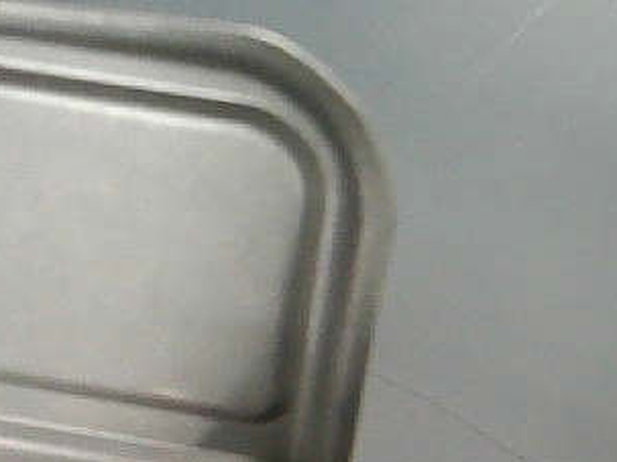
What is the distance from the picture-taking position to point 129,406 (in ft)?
0.435

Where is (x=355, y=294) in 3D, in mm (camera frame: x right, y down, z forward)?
(6, 8, 125)

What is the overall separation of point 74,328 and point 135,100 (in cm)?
3.1

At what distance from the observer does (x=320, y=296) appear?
12.7cm

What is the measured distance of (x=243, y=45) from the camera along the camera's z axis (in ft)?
0.397

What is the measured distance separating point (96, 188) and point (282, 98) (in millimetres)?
27

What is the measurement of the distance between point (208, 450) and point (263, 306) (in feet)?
0.068

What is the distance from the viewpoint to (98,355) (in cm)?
13.2

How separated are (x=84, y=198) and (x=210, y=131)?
19 millimetres

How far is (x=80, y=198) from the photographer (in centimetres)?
13.0

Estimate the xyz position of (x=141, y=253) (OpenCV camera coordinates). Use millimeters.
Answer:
(-21, 3, 129)

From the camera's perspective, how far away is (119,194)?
0.423 ft

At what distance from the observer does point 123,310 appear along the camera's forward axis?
13.1 cm

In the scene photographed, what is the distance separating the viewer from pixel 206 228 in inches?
5.02

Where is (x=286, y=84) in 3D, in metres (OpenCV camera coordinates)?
(-0.003, -0.018, 0.123)

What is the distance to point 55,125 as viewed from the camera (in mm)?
129

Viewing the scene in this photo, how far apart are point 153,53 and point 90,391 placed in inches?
1.78

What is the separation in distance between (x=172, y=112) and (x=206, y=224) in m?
0.015
